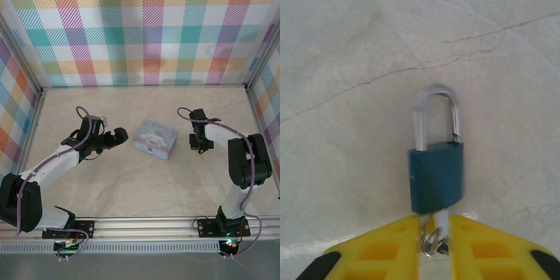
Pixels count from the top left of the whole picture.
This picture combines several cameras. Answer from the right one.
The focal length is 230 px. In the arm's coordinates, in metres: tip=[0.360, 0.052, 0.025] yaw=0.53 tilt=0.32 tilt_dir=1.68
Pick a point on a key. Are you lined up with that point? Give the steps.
Key: pixel (431, 244)
Spot straight below the gripper: (432, 221)
Gap right in the image ≈ 0.000 m
Gap up in the image ≈ -0.010 m
Image right, in the arm's axes = (cos(yaw), sin(yaw)) = (cos(0.53), sin(0.53)) = (0.863, 0.506)
Image up, in the arm's axes = (-sin(yaw), cos(yaw)) = (-0.506, 0.863)
Move = gap right · image right + gap up · image up = 0.000 · (0.863, 0.506) + (-0.010) · (-0.506, 0.863) = (0.005, -0.009) m
Goal = tip + move = (0.360, 0.052) + (0.005, -0.009) = (0.365, 0.043) m
Length of the move = √(0.005² + (-0.009)²) = 0.010 m
Lined up (within 0.02 m)? 0.010 < 0.02, so yes
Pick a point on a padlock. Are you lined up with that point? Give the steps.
Padlock: pixel (435, 178)
Spot straight below the gripper: (432, 221)
Gap right in the image ≈ 0.001 m
Gap up in the image ≈ 0.020 m
Image right, in the arm's axes = (cos(yaw), sin(yaw)) = (cos(0.53), sin(0.53)) = (0.863, 0.506)
Image up, in the arm's axes = (-sin(yaw), cos(yaw)) = (-0.506, 0.863)
Move = gap right · image right + gap up · image up = 0.001 · (0.863, 0.506) + 0.020 · (-0.506, 0.863) = (-0.009, 0.018) m
Goal = tip + move = (0.360, 0.052) + (-0.009, 0.018) = (0.351, 0.070) m
Length of the move = √((-0.009)² + 0.018²) = 0.02012 m
Lined up (within 0.02 m)? 0.02012 ≥ 0.02, so no
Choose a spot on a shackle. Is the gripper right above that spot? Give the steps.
Shackle: pixel (436, 93)
Spot straight below the gripper: (432, 221)
Gap right in the image ≈ 0.004 m
Gap up in the image ≈ 0.054 m
Image right, in the arm's axes = (cos(yaw), sin(yaw)) = (cos(0.53), sin(0.53)) = (0.863, 0.506)
Image up, in the arm's axes = (-sin(yaw), cos(yaw)) = (-0.506, 0.863)
Move = gap right · image right + gap up · image up = 0.004 · (0.863, 0.506) + 0.054 · (-0.506, 0.863) = (-0.024, 0.049) m
Goal = tip + move = (0.360, 0.052) + (-0.024, 0.049) = (0.336, 0.101) m
Length of the move = √((-0.024)² + 0.049²) = 0.055 m
Lined up (within 0.02 m)? 0.055 ≥ 0.02, so no
